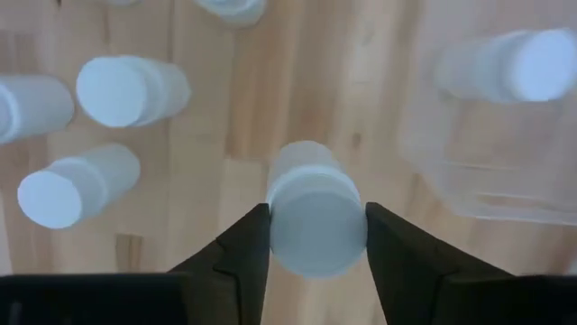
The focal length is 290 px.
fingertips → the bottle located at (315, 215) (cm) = 1.1
